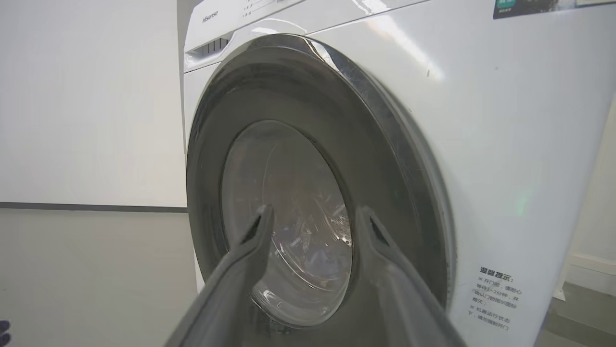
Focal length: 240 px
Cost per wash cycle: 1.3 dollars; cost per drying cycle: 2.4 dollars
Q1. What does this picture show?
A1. A white front-loading washing machine with a round, dark-rimmed door is seen close up, with two gripper fingers in front of it.

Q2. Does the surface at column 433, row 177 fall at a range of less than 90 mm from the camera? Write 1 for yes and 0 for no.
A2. 0

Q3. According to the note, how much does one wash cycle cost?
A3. 1.3 dollars

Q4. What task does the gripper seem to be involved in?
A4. It seems to be approaching the washing machine, perhaps to work its door.

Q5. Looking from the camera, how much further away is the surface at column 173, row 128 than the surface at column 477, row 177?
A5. 1233 mm

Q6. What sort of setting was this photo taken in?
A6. Indoors, beside pale walls

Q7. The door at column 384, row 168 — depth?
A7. 190 mm

